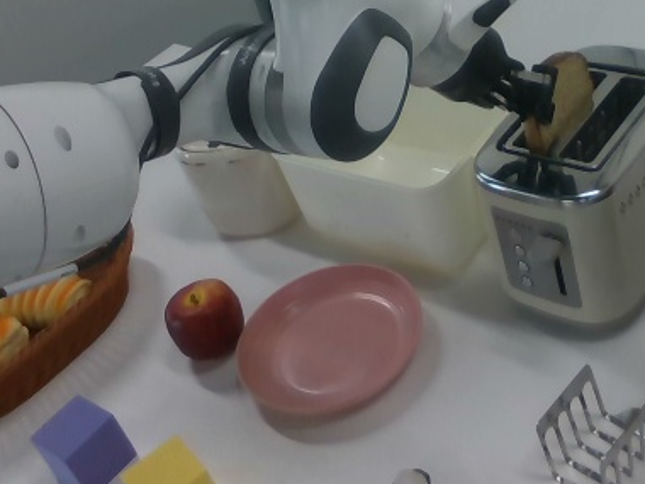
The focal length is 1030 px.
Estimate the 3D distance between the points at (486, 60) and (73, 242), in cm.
40.2
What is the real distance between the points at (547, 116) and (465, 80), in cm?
15.1
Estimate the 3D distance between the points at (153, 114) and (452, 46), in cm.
23.8
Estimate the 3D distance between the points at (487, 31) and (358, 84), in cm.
18.6
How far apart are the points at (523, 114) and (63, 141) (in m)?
0.521
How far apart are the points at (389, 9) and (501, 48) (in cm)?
15.5
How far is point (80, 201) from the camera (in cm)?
56.3
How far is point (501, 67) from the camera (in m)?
0.886
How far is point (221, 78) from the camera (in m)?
0.782
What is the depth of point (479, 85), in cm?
87.9
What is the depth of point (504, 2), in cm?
82.6
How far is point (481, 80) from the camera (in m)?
0.876
